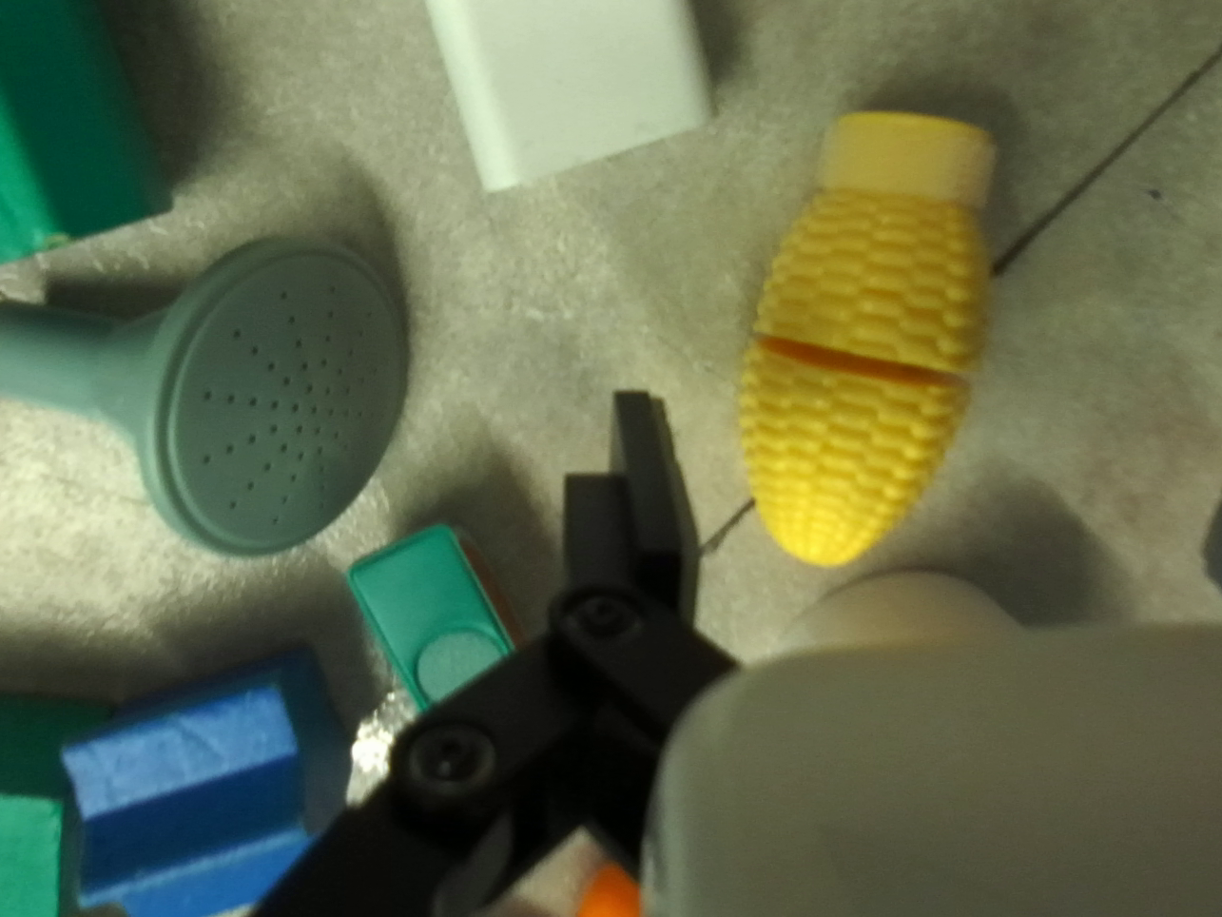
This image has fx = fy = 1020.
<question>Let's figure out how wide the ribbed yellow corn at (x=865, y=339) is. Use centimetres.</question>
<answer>Roughly 3.6 cm.</answer>
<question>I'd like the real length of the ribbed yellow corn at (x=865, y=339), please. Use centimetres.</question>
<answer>Roughly 7.7 cm.</answer>
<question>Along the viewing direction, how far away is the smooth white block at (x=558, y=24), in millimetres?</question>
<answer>Approximately 156 mm.</answer>
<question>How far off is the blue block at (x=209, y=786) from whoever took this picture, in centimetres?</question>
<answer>17.8 cm, roughly.</answer>
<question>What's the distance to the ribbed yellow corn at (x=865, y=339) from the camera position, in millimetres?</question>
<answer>It's 160 mm away.</answer>
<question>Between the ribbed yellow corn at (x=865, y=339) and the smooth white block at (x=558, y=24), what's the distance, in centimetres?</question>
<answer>6.8 cm</answer>
